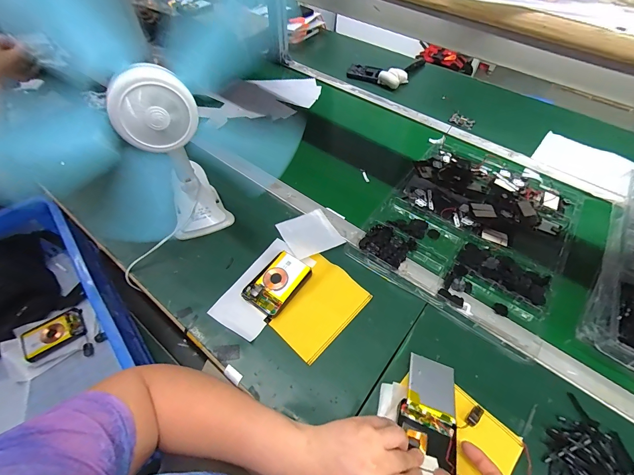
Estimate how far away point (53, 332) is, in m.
0.631
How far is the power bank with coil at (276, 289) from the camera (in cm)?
51.0
